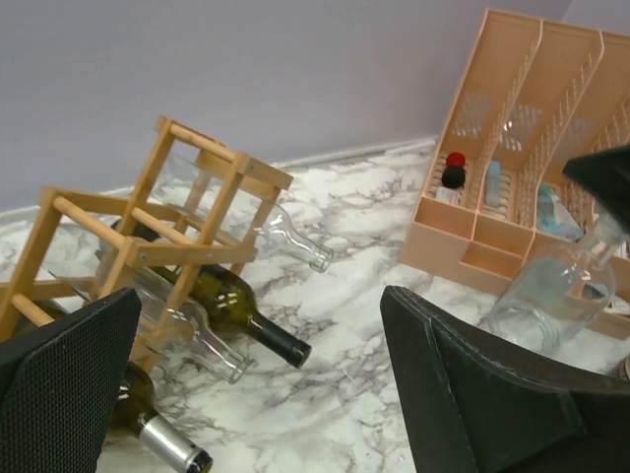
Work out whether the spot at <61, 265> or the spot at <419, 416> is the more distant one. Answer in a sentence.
The spot at <61, 265> is more distant.
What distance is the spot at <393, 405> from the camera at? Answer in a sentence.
It's about 0.521 m away.
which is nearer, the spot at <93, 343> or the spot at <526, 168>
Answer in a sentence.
The closer one is the spot at <93, 343>.
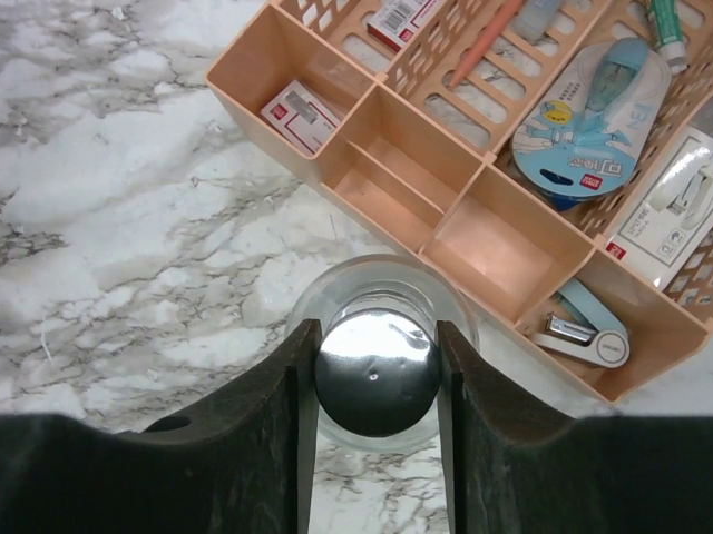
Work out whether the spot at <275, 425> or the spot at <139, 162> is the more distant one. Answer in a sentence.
The spot at <139, 162> is more distant.
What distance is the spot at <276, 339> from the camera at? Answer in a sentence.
It's about 0.359 m away.
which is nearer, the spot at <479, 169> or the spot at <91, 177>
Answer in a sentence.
The closer one is the spot at <479, 169>.
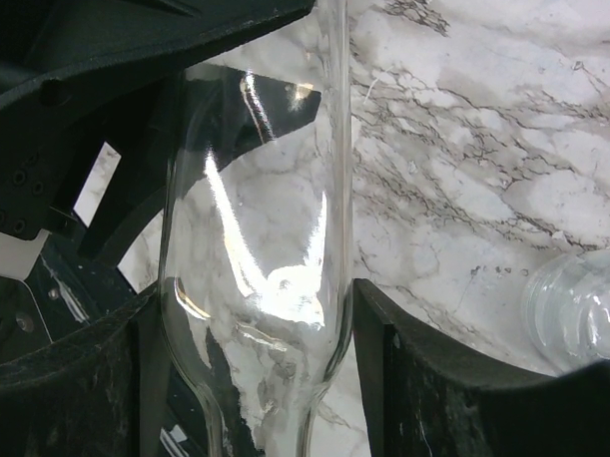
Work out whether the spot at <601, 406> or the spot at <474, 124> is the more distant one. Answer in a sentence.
The spot at <474, 124> is more distant.
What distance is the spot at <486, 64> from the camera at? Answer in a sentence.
It's about 0.365 m away.
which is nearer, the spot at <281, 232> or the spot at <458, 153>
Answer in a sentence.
The closer one is the spot at <281, 232>.
